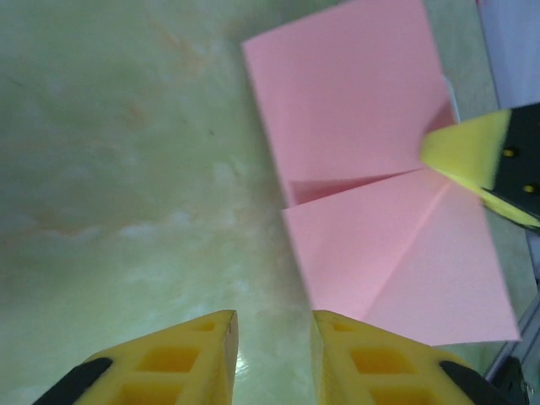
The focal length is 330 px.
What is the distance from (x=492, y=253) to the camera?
0.165 m

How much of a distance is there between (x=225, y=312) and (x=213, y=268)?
9.9cm

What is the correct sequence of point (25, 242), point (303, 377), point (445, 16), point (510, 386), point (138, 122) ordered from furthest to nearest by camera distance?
1. point (445, 16)
2. point (510, 386)
3. point (303, 377)
4. point (138, 122)
5. point (25, 242)

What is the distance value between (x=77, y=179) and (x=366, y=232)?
0.144m

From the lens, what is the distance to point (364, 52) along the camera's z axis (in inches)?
6.99

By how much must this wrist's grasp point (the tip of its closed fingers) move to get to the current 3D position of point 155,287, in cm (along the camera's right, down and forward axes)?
(-5.8, 1.2, 6.9)

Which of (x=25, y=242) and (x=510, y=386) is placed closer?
(x=25, y=242)

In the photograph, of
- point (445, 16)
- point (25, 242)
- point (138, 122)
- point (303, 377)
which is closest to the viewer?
point (25, 242)

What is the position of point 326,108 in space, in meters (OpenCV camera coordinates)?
(0.031, -0.052, 0.184)

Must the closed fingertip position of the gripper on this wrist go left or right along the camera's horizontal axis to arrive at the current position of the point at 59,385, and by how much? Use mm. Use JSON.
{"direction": "left", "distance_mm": 38}

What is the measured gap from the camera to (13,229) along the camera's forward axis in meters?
0.132

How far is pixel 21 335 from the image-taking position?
0.426 feet

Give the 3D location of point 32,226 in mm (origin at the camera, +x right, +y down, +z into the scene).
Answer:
(-99, 10, 136)

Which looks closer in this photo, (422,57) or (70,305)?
(70,305)

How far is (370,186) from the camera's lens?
17.7 cm

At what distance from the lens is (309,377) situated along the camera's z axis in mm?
216

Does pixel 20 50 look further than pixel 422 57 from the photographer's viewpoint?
No

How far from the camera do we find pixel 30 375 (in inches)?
5.12

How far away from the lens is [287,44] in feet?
0.618

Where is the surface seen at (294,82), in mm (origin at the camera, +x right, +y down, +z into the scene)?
(14, -68, 188)

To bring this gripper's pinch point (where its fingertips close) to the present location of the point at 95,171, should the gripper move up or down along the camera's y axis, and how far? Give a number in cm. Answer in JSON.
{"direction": "up", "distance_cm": 4.4}

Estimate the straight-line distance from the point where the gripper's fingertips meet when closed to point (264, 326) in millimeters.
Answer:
114

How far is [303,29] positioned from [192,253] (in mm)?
139

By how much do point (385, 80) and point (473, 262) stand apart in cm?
10.5

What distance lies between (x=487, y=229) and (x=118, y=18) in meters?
0.216

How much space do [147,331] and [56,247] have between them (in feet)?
0.185

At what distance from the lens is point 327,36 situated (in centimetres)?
18.2
